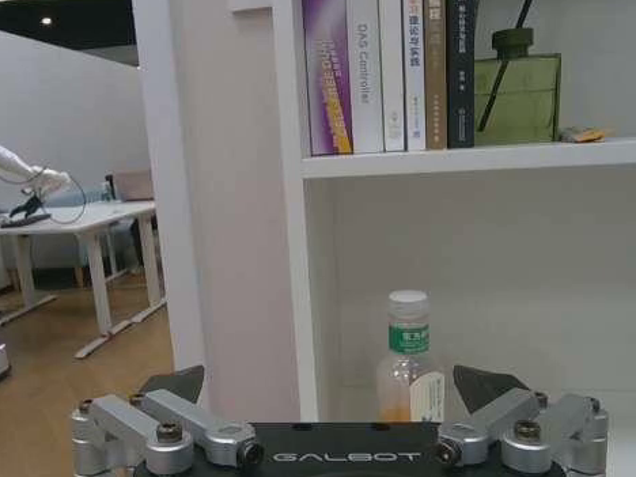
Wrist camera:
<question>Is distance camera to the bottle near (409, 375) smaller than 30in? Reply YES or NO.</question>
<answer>YES.</answer>
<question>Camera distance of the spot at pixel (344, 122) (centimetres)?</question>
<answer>Roughly 54.5cm.</answer>
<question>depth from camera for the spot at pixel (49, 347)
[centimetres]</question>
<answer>309.4cm.</answer>
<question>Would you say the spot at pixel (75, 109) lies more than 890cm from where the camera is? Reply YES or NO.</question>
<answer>NO.</answer>
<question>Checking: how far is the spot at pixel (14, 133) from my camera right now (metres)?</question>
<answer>I'd estimate 4.268m.</answer>
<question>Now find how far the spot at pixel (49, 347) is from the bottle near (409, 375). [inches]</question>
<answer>Estimated: 122.3in.</answer>
